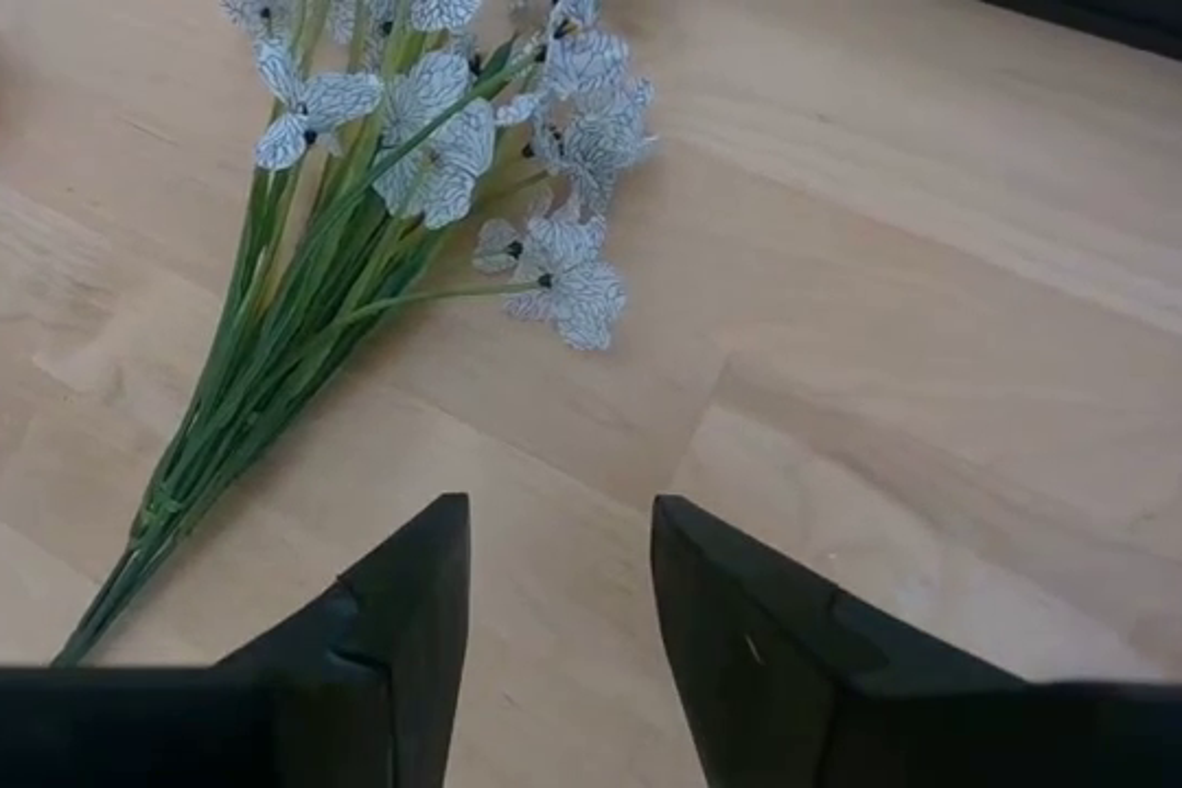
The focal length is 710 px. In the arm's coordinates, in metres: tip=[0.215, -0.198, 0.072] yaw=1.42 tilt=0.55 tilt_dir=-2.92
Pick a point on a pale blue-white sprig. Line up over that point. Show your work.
Pale blue-white sprig: pixel (434, 110)
Spot straight below the gripper: (604, 514)
Gap right in the picture ≈ -0.034 m
Gap up in the picture ≈ 0.093 m
Picture right, in the arm's axes = (cos(yaw), sin(yaw)) = (cos(1.42), sin(1.42)) = (0.150, 0.989)
Picture up, in the arm's axes = (-sin(yaw), cos(yaw)) = (-0.989, 0.150)
Move = gap right · picture right + gap up · picture up = -0.034 · (0.150, 0.989) + 0.093 · (-0.989, 0.150) = (-0.097, -0.020) m
New position = tip + move = (0.215, -0.198) + (-0.097, -0.020) = (0.118, -0.218) m
Distance to move = √((-0.097)² + (-0.020)²) = 0.099 m
Already lined up (within 0.02 m)? 0.099 ≥ 0.02, so no
